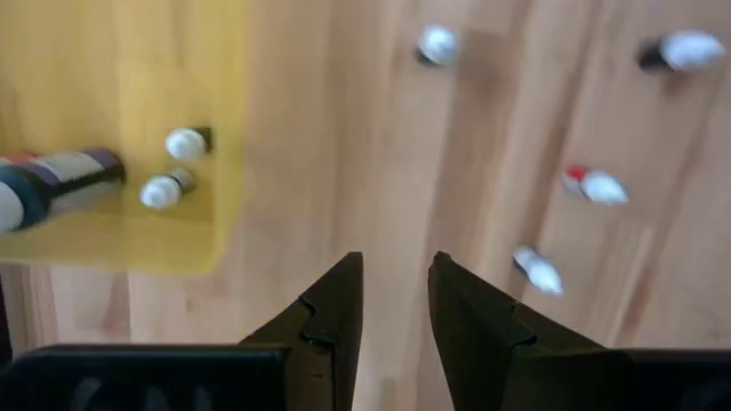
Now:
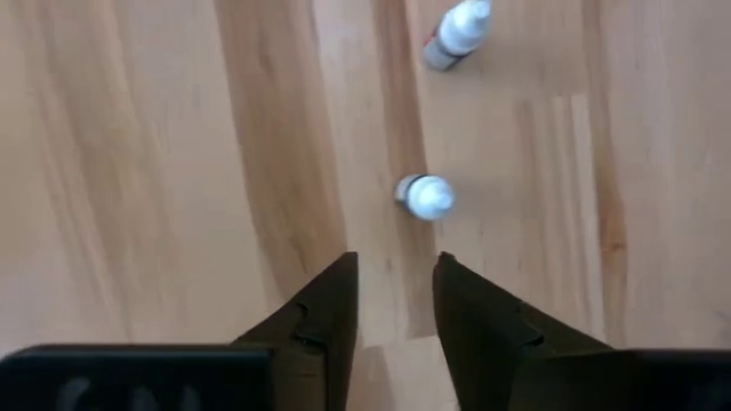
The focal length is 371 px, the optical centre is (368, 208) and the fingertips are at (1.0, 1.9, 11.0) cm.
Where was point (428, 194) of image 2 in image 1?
[537, 272]
